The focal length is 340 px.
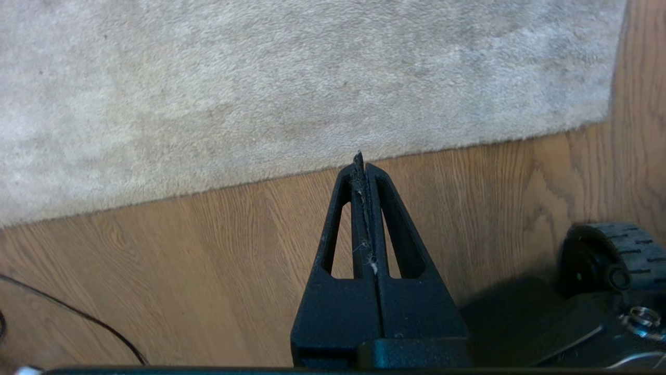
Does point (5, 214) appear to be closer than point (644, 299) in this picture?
No

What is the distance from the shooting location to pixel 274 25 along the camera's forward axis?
0.414 meters

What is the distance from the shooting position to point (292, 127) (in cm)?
46.5

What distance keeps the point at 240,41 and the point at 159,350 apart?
61.2 centimetres

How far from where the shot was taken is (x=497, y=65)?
416 mm

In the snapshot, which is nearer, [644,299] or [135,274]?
[644,299]

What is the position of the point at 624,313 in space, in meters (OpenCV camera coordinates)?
(0.294, 0.124, 0.340)

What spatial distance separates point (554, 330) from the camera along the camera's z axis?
339 mm

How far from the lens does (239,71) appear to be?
438 mm

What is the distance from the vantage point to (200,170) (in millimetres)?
497

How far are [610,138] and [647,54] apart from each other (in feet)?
0.350

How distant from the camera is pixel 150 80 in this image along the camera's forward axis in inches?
17.69

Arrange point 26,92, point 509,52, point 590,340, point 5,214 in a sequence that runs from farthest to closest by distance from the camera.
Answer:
point 5,214, point 26,92, point 509,52, point 590,340

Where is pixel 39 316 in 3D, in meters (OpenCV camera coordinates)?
(-0.571, 0.242, 0.645)

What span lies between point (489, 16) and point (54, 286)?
2.703ft

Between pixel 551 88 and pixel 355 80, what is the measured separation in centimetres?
24.3

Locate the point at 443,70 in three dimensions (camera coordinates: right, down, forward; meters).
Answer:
(0.137, -0.153, 0.425)

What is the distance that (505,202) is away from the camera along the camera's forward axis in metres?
0.505

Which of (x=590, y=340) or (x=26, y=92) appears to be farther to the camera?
(x=26, y=92)

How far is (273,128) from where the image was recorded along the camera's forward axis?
46.7 cm

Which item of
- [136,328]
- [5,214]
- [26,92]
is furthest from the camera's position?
[136,328]

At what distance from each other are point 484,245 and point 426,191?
13.5cm

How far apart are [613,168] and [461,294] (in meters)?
0.292
